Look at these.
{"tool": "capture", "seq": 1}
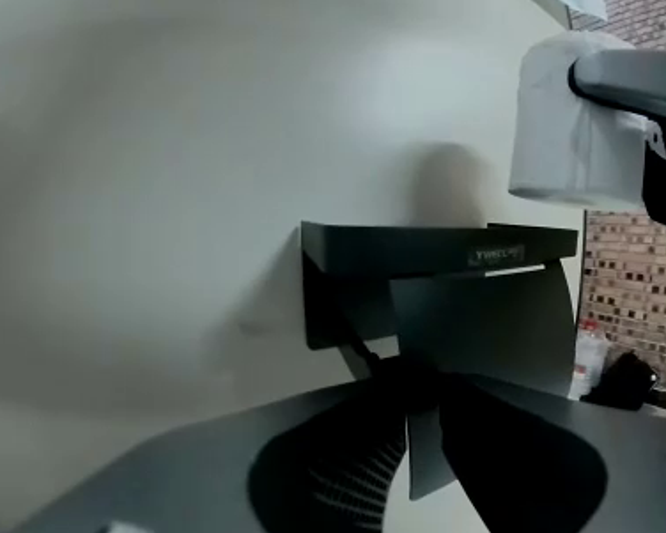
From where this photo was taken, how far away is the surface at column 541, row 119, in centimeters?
About 11.1 centimeters from the camera.
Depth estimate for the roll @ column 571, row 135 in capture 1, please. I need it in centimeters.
Around 9.7 centimeters.
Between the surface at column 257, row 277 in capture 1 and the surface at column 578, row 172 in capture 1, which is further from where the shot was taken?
It's the surface at column 257, row 277 in capture 1.
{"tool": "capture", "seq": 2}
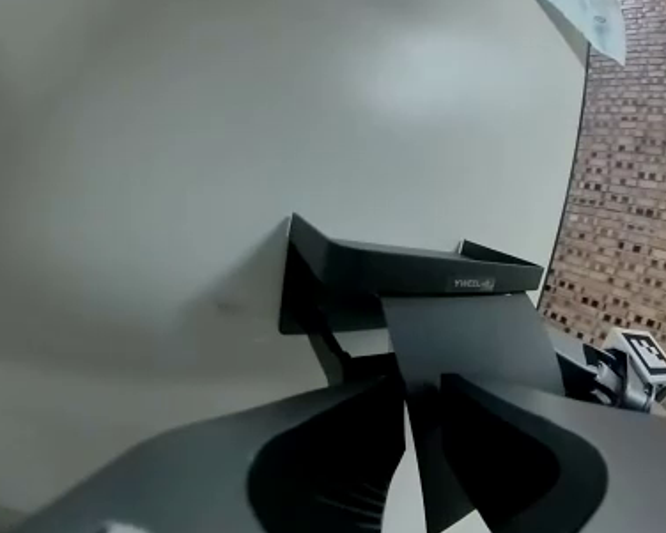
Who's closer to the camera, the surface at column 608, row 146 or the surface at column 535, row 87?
It looks like the surface at column 535, row 87 is nearer.
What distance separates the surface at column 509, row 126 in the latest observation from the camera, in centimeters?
Looks like 23.7 centimeters.
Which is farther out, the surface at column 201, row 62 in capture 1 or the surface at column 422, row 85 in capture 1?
Looks like the surface at column 422, row 85 in capture 1.
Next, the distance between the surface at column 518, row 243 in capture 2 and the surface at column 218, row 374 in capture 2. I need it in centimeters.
35.7 centimeters
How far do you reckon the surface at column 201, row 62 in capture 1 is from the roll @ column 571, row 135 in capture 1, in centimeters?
Roughly 24.7 centimeters.
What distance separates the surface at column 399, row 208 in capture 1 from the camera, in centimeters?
20.6 centimeters, roughly.
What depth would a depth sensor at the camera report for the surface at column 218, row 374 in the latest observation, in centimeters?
Its depth is about 21.1 centimeters.
